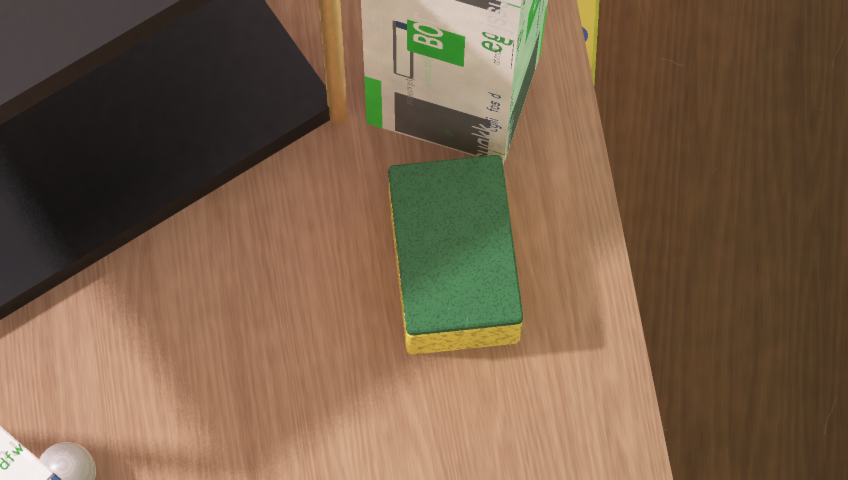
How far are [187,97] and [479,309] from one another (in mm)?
192

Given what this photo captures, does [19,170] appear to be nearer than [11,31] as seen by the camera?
No

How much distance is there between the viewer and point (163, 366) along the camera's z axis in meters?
1.116

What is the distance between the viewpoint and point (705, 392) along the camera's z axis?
5.703 feet

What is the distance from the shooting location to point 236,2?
1.166m

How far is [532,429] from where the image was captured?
1.107 meters

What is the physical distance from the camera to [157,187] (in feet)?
3.710

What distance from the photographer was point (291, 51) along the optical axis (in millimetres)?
1156

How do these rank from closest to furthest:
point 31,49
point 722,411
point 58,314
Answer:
point 31,49 < point 58,314 < point 722,411

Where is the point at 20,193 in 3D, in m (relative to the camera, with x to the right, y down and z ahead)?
(-0.203, -0.023, 1.129)

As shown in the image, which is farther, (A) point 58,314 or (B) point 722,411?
(B) point 722,411

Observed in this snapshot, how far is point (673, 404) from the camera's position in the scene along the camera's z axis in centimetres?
173.5

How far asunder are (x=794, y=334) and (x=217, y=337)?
29.34 inches

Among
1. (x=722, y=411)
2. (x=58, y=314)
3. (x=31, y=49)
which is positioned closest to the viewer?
(x=31, y=49)

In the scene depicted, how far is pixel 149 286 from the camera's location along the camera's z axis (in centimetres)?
113.0

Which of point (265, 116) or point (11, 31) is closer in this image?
point (11, 31)

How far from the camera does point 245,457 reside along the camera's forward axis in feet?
3.612

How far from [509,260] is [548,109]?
10.7 cm

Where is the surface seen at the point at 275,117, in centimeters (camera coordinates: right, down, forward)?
(-7.6, -6.2, 114.4)

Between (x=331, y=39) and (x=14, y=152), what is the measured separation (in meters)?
0.186

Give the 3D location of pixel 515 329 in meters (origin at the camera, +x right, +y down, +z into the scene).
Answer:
(0.045, 0.044, 1.097)

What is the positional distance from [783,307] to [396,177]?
0.721 metres

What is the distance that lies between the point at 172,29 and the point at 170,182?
0.278 feet
